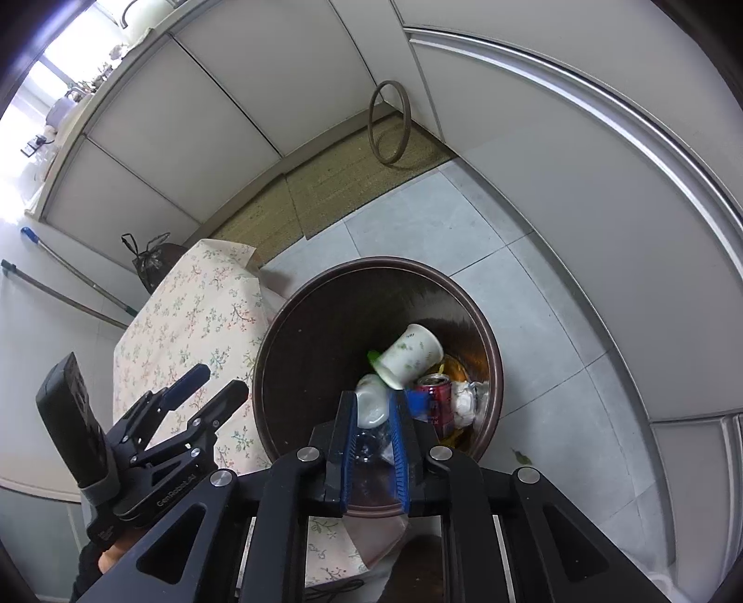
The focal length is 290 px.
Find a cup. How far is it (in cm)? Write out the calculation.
Position in the image: (416, 350)
Edge pixels: (385, 383), (433, 334)
Size in the image = sqrt((433 - 385)^2 + (383 - 334)^2) = 69 px
Physical size ≈ 9.9 cm
Distance from the camera = focal length * physical size / size in the image = 290 * 9.9 / 69 = 41.6 cm
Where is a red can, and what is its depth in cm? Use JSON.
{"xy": [437, 384], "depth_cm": 38.5}
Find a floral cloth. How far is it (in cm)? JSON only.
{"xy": [207, 312], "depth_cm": 42.8}
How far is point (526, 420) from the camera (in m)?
0.43
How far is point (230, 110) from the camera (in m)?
0.59
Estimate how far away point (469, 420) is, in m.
0.38
